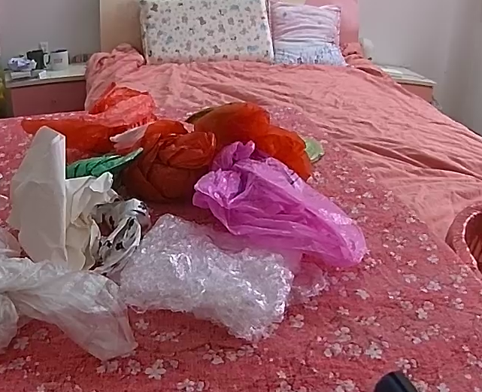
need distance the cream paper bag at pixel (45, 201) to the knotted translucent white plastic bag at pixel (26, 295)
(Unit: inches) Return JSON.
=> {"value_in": 3.0}
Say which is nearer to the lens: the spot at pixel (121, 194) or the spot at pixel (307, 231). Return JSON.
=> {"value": "spot at pixel (307, 231)"}
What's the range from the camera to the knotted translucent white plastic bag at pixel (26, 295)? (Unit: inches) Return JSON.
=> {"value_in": 9.3}
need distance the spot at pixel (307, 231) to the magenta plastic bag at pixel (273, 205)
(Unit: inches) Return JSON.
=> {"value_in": 1.5}
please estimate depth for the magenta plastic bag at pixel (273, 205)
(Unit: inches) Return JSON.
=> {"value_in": 13.2}
